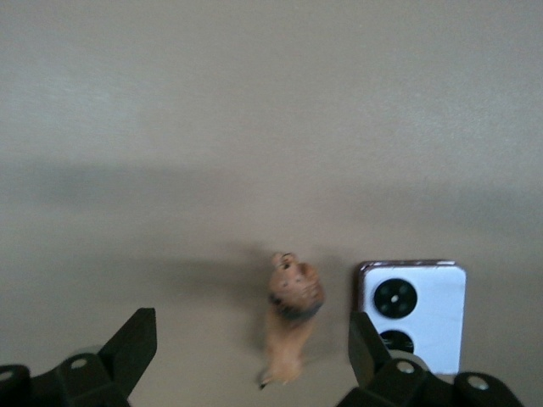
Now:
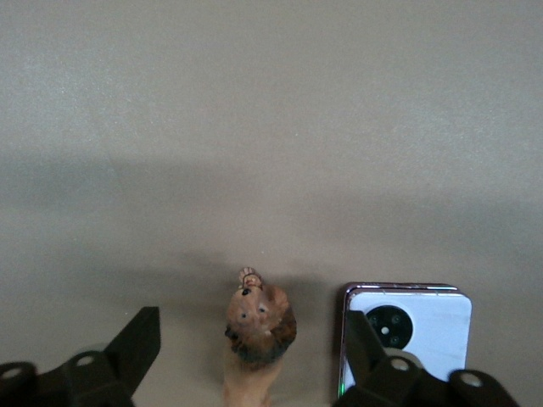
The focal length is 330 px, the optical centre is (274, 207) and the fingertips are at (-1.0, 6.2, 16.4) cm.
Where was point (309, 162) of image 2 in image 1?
[326, 163]
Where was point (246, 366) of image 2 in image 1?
[286, 326]
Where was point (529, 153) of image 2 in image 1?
[510, 148]
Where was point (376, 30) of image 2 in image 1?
[377, 53]
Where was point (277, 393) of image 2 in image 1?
[308, 355]
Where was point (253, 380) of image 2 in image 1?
[291, 337]
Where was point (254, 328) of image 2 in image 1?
[294, 293]
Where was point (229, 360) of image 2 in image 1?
[272, 323]
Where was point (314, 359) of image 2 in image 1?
[337, 326]
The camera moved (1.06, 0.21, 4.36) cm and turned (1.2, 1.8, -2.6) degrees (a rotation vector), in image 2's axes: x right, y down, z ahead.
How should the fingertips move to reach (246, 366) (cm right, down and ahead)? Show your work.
Match in image 1: (286, 326)
Lens distortion: small
With the camera's turn undone = (286, 326) rotated by (-1.2, -1.8, 2.6) degrees = (270, 334)
Shift in y = 334 − 366 = -32 px
Pixels from centre = 334 − 207 = 127 px
Depth = (focal length × move down − pixels from centre × move ahead) / shift = (330 × 0.21 − 127 × 4.36) / (-32) = (69.3 − 553.72) / (-32) = -484.42 / (-32) = 15.1 cm
Right of the camera = (x − centre x) × depth / focal length = (246 − 274) × 15.1 / 330 = -1.3 cm
Down from the camera = (y − centre y) × depth / focal length = (366 − 207) × 15.1 / 330 = 7.3 cm
Offset = (right, down, depth) − fingertips = (-1.3, 7.3, 15.1) − (-1.0, 6.2, 16.4) = (-0.3, 1.1, -1.3) cm
Between the fingers? maybe
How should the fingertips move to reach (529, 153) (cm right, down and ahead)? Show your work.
Match in image 1: (510, 148)
Lens distortion: small
With the camera's turn undone = (510, 148) rotated by (-1.2, -1.8, 2.6) degrees = (496, 167)
Shift in x = 496 − 529 = -33 px
Pixels from centre = 496 − 274 = 222 px
Depth = (focal length × move right − pixels from centre × move ahead) / shift = (330 × 1.06 − 222 × 4.36) / (-33) = (349.8 − 967.92) / (-33) = -618.12 / (-33) = 18.7 cm
Right of the camera ≈ 14.7 cm
Down from the camera ≈ -3.1 cm
Offset = (right, down, depth) − fingertips = (14.7, -3.1, 18.7) − (-1.0, 6.2, 16.4) = (15.7, -9.3, 2.3) cm
Between the fingers? no
